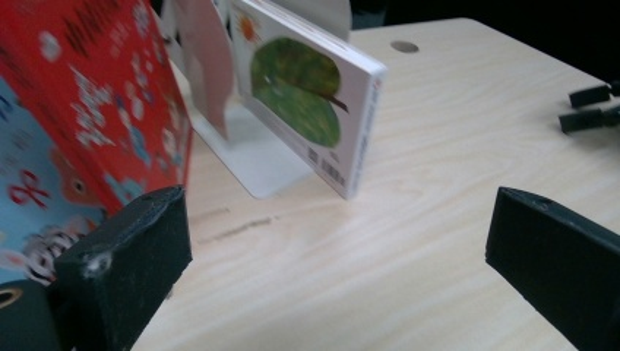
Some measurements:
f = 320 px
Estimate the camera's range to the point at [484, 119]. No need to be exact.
~41 centimetres

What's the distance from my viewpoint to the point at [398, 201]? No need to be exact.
~30 centimetres

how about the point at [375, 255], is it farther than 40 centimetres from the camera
no

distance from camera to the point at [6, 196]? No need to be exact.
~17 centimetres

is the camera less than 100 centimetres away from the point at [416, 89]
yes

